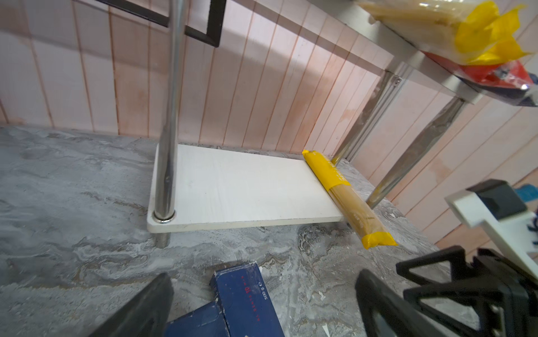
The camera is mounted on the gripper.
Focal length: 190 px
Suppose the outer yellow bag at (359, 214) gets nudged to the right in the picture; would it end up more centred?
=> no
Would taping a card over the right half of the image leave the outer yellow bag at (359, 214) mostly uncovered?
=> no
